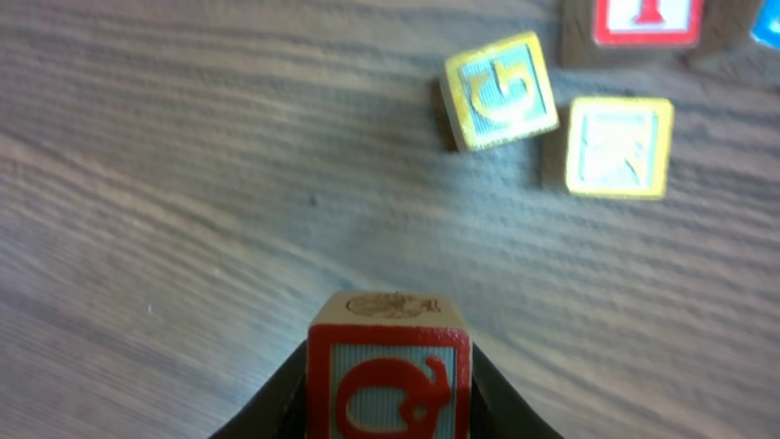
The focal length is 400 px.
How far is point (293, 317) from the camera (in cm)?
17.0
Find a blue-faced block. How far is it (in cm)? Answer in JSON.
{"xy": [737, 54], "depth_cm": 12.2}
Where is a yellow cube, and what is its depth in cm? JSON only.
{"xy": [611, 150], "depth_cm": 12.1}
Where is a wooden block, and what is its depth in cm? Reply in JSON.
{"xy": [388, 367], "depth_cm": 7.3}
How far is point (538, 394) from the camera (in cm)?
16.3
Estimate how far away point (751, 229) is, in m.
0.147
